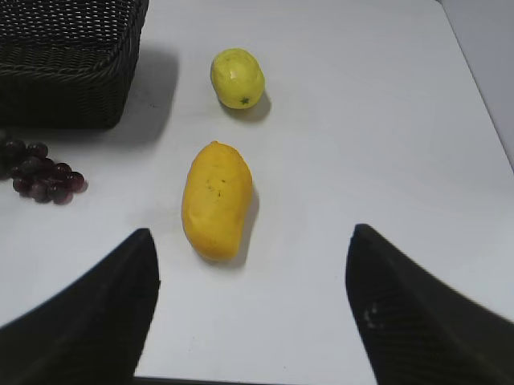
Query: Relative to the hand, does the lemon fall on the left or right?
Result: left
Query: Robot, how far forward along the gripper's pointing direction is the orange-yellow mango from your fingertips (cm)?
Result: 18.1
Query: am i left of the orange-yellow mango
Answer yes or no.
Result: No.
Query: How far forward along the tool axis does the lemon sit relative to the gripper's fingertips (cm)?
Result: 30.9
